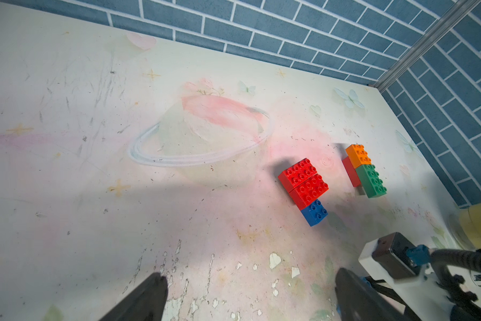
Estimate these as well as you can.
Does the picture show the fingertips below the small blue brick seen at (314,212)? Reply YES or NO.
YES
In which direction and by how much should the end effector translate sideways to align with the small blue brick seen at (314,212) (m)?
0.102 to the right
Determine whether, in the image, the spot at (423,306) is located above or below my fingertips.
below
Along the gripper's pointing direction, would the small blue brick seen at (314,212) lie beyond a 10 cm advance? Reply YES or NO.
YES
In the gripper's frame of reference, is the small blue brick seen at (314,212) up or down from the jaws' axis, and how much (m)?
0.098 down
